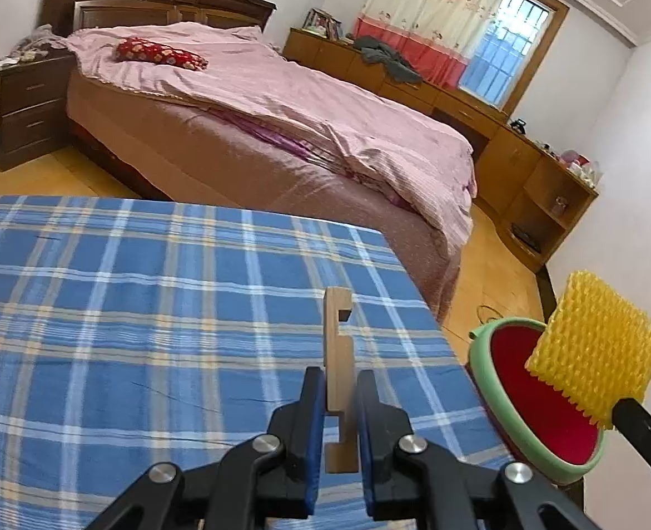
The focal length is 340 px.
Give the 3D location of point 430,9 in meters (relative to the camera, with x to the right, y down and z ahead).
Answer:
(0.991, -2.589, 2.597)

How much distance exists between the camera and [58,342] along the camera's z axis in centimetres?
20.2

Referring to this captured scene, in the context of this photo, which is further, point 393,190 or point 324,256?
point 393,190

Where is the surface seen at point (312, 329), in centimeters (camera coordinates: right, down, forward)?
(-1.3, 6.0, 31.5)

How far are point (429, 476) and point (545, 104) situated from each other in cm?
369.5

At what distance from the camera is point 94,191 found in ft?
3.859

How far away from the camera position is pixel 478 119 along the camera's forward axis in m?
2.680

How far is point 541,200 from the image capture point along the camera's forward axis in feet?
7.498

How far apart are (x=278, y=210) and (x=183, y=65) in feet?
2.845

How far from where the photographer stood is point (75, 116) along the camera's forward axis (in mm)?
1197

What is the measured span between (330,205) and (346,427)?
0.830 metres

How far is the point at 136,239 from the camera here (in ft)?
1.048

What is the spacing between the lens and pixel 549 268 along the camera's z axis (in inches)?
82.45

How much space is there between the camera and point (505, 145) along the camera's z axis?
8.461ft

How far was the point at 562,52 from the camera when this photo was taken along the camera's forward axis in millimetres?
2257

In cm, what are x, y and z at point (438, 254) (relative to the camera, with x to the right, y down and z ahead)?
(29.1, -3.1, 85.3)

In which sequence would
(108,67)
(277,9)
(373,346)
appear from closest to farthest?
(373,346) → (108,67) → (277,9)

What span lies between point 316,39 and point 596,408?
3.712 meters

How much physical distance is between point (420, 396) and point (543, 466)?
158 mm

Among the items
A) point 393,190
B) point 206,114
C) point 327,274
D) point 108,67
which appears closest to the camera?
point 327,274

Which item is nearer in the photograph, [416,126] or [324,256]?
[324,256]

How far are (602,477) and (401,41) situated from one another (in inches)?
146.32

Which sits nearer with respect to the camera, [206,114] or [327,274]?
[327,274]
